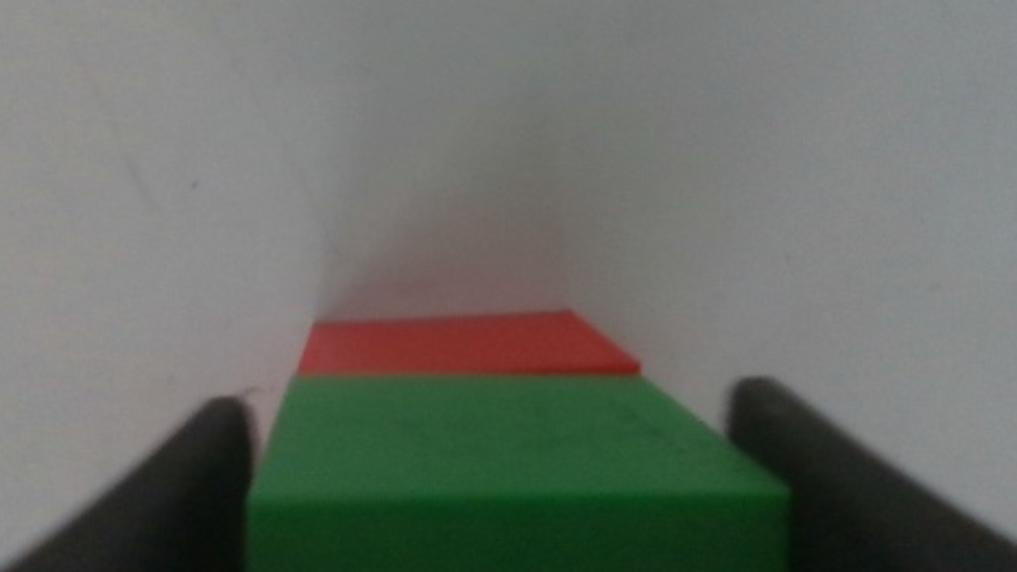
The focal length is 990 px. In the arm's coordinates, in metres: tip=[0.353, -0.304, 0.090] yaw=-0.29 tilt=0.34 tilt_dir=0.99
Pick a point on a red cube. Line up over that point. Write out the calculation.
Red cube: pixel (461, 346)
Where the gripper would land: (502, 449)
Error right in the image ≈ 0.000 m
Error up in the image ≈ 0.003 m
Image right, in the arm's axes = (cos(yaw), sin(yaw)) = (cos(-0.29), sin(-0.29)) = (0.958, -0.286)
Image up, in the arm's axes = (-sin(yaw), cos(yaw)) = (0.286, 0.958)
Move = error right × image right + error up × image up = 0.000 × (0.958, -0.286) + 0.003 × (0.286, 0.958) = (0.001, 0.003) m
Target = tip + move = (0.353, -0.304) + (0.001, 0.003) = (0.354, -0.301) m
Length of the move = √(0.001² + 0.003²) = 0.003 m
Lined up to begin with (within 0.02 m)? 0.003 < 0.02, so yes
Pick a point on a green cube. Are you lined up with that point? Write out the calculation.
Green cube: pixel (505, 483)
Where the gripper would land: (502, 449)
Error right in the image ≈ -0.002 m
Error up in the image ≈ 0.004 m
Image right, in the arm's axes = (cos(yaw), sin(yaw)) = (cos(-0.29), sin(-0.29)) = (0.958, -0.286)
Image up, in the arm's axes = (-sin(yaw), cos(yaw)) = (0.286, 0.958)
Move = error right × image right + error up × image up = -0.002 × (0.958, -0.286) + 0.004 × (0.286, 0.958) = (-0.001, 0.004) m
Target = tip + move = (0.353, -0.304) + (-0.001, 0.004) = (0.352, -0.300) m
Length of the move = √((-0.001)² + 0.004²) = 0.004 m
Lined up (within 0.02 m)? 0.004 < 0.02, so yes
